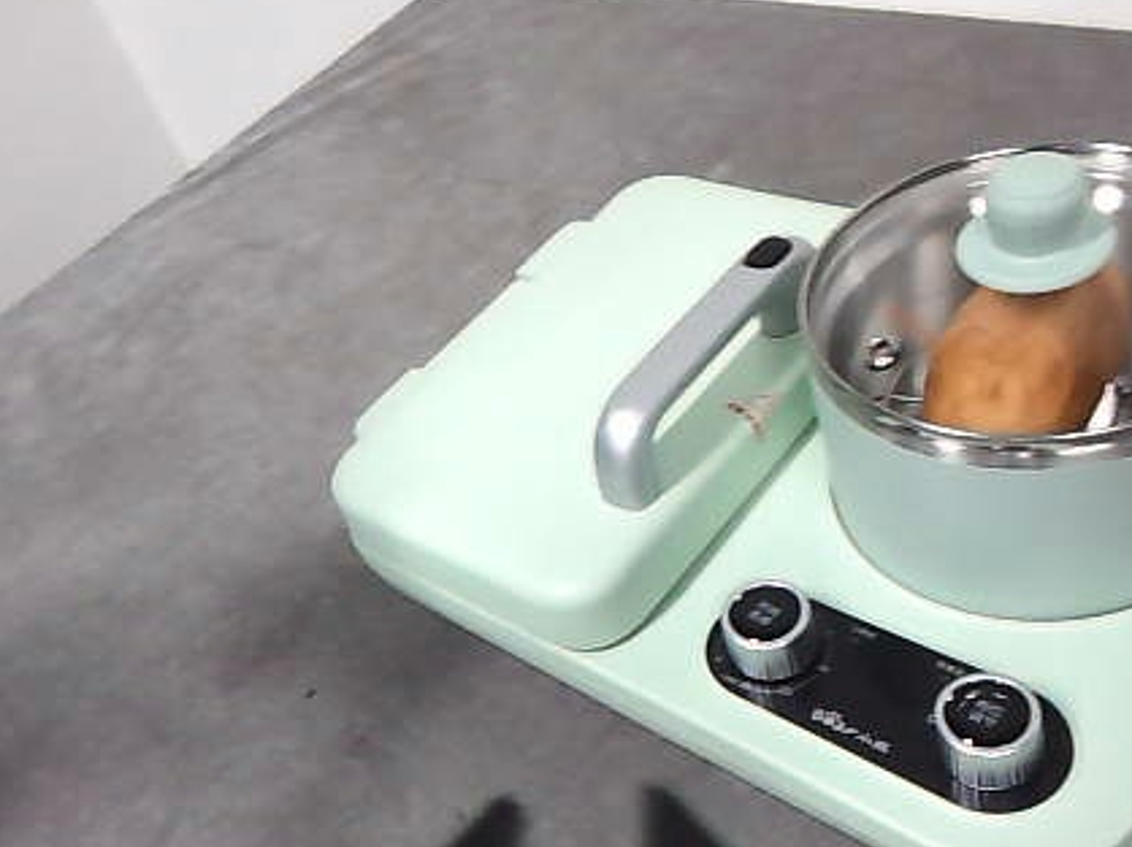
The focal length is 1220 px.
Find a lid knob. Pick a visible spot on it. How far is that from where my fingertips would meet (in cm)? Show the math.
Where the fingertips would meet: pixel (586, 835), depth ~ 12.3 cm
Lid knob: pixel (1038, 236), depth ~ 39.0 cm
Forward = object depth - fingertip depth = 39.0 - 12.3 = 26.7 cm
Right of the fingertips ~ 14.6 cm
Down from the fingertips ~ -12.7 cm
Straight-line distance = sqrt(forward**2 + right**2 + down**2) = sqrt(26.7**2 + 14.6**2 + (-12.7)**2) = 33.0 cm
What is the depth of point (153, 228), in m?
0.92
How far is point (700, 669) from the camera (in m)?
0.46
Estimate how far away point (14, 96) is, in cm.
146.1
